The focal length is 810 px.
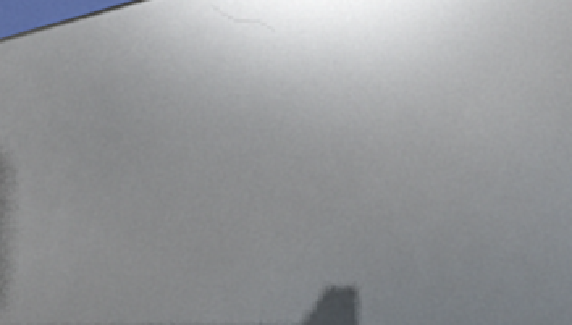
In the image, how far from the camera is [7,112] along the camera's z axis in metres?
0.20

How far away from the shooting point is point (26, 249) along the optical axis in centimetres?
21.4

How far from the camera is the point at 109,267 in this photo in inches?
8.61

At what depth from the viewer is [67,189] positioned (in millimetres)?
212

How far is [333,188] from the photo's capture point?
22.2 centimetres

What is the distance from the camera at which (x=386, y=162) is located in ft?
0.73

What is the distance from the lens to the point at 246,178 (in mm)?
218
